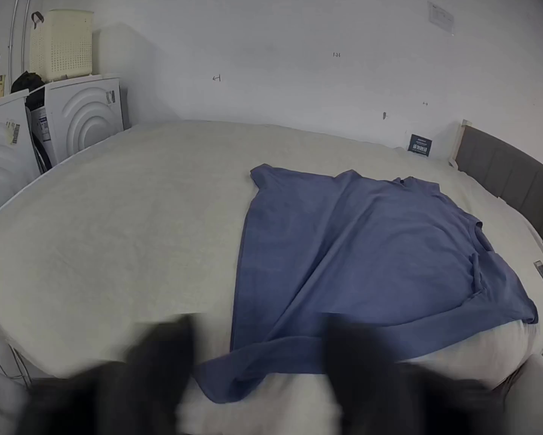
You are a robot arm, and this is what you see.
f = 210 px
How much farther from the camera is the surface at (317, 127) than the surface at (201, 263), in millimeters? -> 879
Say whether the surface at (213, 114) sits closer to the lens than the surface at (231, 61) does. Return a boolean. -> False
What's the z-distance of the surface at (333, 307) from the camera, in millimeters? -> 239
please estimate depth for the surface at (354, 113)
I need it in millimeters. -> 1089
